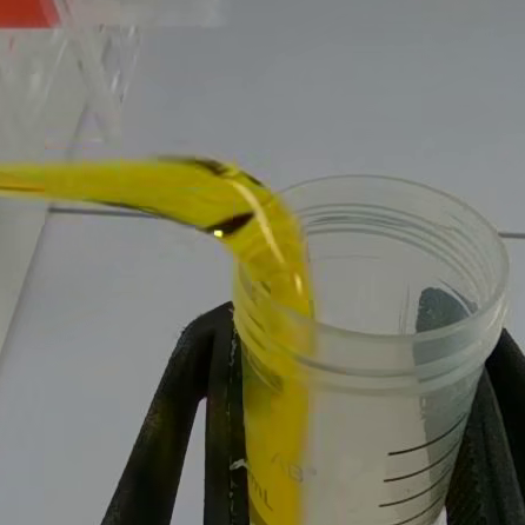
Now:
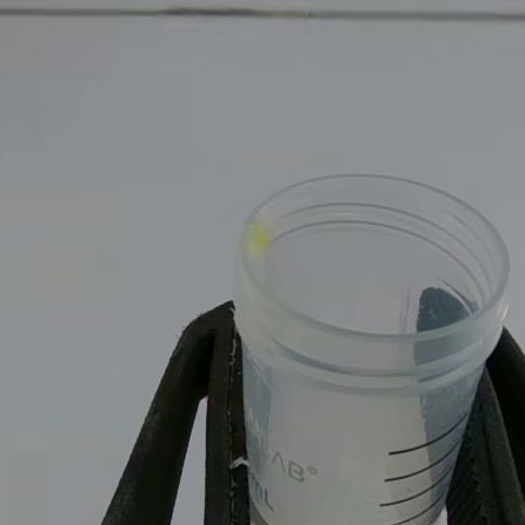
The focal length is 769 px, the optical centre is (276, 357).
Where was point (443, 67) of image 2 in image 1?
out of view
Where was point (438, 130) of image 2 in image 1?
out of view
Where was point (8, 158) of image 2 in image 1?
[156, 355]
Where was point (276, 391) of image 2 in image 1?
moved
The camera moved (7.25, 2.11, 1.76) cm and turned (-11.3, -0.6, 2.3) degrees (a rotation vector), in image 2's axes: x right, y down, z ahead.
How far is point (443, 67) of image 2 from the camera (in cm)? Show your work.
In image 1: out of view, so can't triangulate
Depth by eye ≈ 38.1 cm
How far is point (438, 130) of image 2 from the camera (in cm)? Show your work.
In image 1: out of view, so can't triangulate
Depth by eye ≈ 37.1 cm
